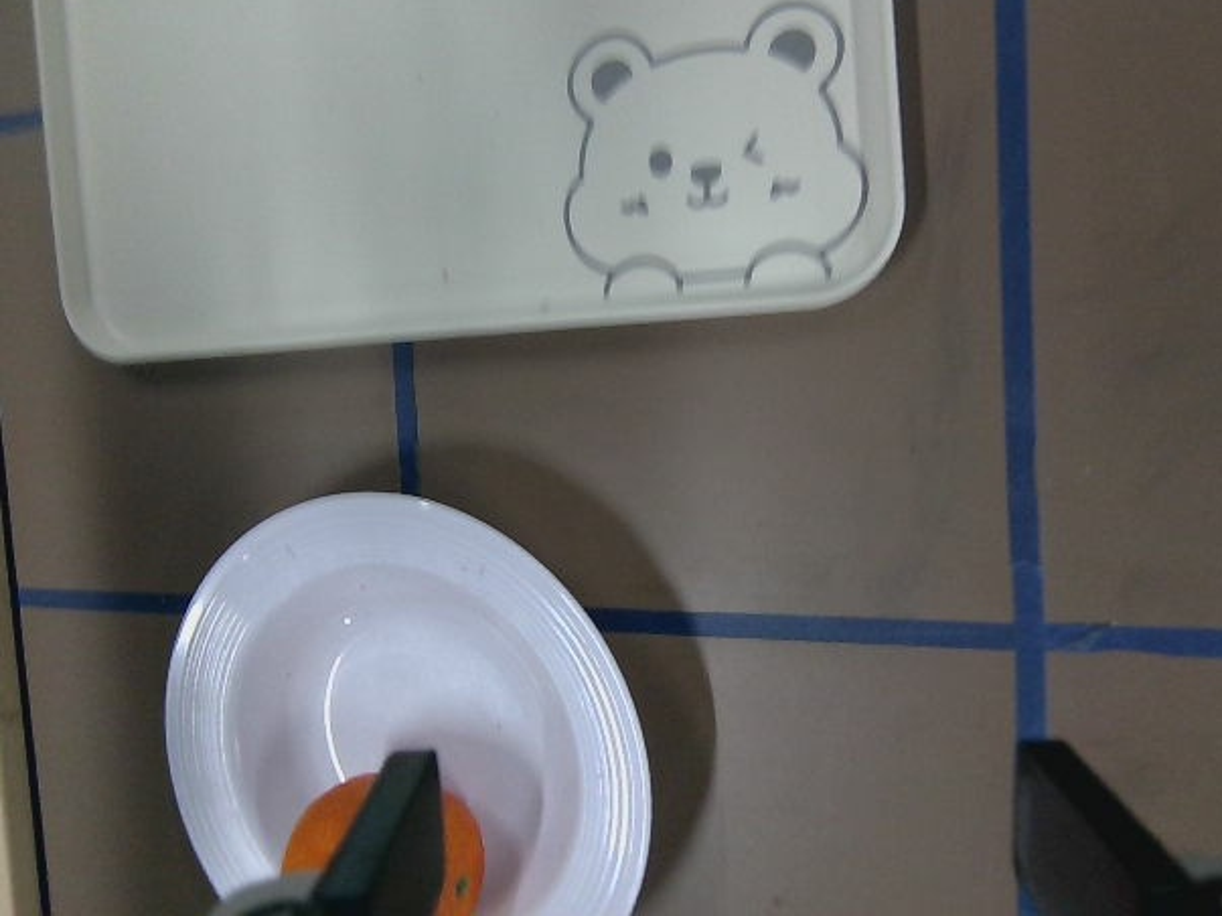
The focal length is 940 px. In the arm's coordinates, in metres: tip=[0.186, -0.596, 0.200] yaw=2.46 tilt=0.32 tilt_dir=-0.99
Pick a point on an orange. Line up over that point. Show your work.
Orange: at (327, 819)
Spot straight below the gripper: (852, 572)
Gap right in the picture ≈ -0.197 m
Gap up in the picture ≈ -0.093 m
Picture right, in the arm's axes = (cos(yaw), sin(yaw)) = (cos(2.46), sin(2.46)) = (-0.777, 0.630)
Picture up, in the arm's axes = (-sin(yaw), cos(yaw)) = (-0.630, -0.777)
Move = gap right × picture right + gap up × picture up = -0.197 × (-0.777, 0.630) + (-0.093) × (-0.630, -0.777) = (0.212, -0.052) m
Goal = tip + move = (0.186, -0.596) + (0.212, -0.052) = (0.398, -0.648) m
Distance to move = √(0.212² + (-0.052)²) = 0.218 m
Lined up already (within 0.02 m)? 0.218 ≥ 0.02, so no
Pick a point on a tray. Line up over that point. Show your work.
Tray: at (317, 144)
Spot straight below the gripper: (852, 572)
Gap right in the picture ≈ -0.218 m
Gap up in the picture ≈ 0.180 m
Picture right, in the arm's axes = (cos(yaw), sin(yaw)) = (cos(2.46), sin(2.46)) = (-0.777, 0.630)
Picture up, in the arm's axes = (-sin(yaw), cos(yaw)) = (-0.630, -0.777)
Move = gap right × picture right + gap up × picture up = -0.218 × (-0.777, 0.630) + 0.180 × (-0.630, -0.777) = (0.056, -0.277) m
Goal = tip + move = (0.186, -0.596) + (0.056, -0.277) = (0.242, -0.873) m
Distance to move = √(0.056² + (-0.277)²) = 0.283 m
Lined up already (within 0.02 m)? 0.283 ≥ 0.02, so no
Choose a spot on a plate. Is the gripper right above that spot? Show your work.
Plate: at (367, 627)
Spot straight below the gripper: (852, 572)
Gap right in the picture ≈ -0.204 m
Gap up in the picture ≈ -0.026 m
Picture right, in the arm's axes = (cos(yaw), sin(yaw)) = (cos(2.46), sin(2.46)) = (-0.777, 0.630)
Picture up, in the arm's axes = (-sin(yaw), cos(yaw)) = (-0.630, -0.777)
Move = gap right × picture right + gap up × picture up = -0.204 × (-0.777, 0.630) + (-0.026) × (-0.630, -0.777) = (0.175, -0.108) m
Goal = tip + move = (0.186, -0.596) + (0.175, -0.108) = (0.361, -0.704) m
Distance to move = √(0.175² + (-0.108)²) = 0.206 m
Lined up (within 0.02 m)? 0.206 ≥ 0.02, so no
